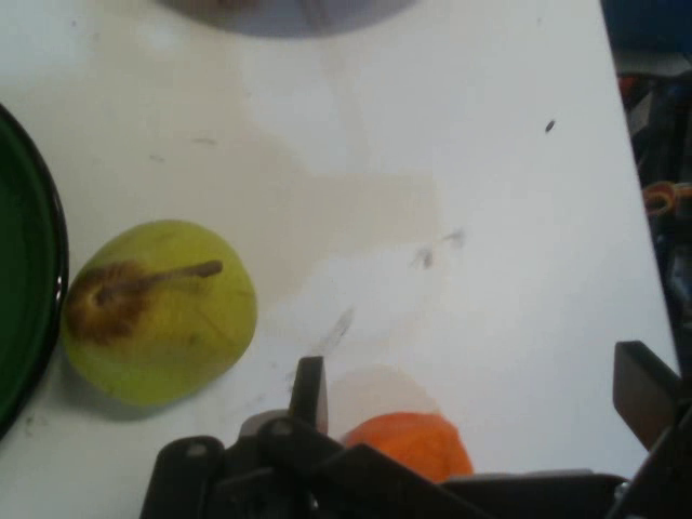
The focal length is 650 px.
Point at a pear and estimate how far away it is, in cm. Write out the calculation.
Location: (163, 314)
Endpoints: (78, 373), (237, 254)
Size in the image = √((237 - 78)² + (373 - 254)²) = 199 px
Real size ≈ 7.7 cm
Depth = focal length · real size / size in the image = 650 · 7.7 / 199 = 25.2 cm
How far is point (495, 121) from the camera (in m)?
0.361
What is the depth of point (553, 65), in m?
0.374
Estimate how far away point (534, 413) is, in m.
0.324
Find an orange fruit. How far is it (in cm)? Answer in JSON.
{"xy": [416, 443], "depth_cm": 26.6}
